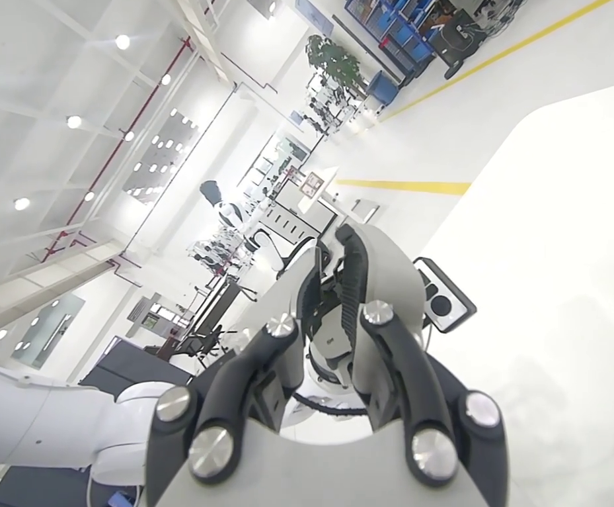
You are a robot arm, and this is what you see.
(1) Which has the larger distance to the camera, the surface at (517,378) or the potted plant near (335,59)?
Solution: the potted plant near (335,59)
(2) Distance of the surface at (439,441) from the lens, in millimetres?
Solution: about 60 millimetres
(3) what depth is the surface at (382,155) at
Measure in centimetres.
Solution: about 377.2 centimetres
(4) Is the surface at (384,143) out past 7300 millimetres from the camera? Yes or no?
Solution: no
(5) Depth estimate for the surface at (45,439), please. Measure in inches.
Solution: about 13.6 inches
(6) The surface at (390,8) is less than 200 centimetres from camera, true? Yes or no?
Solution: no
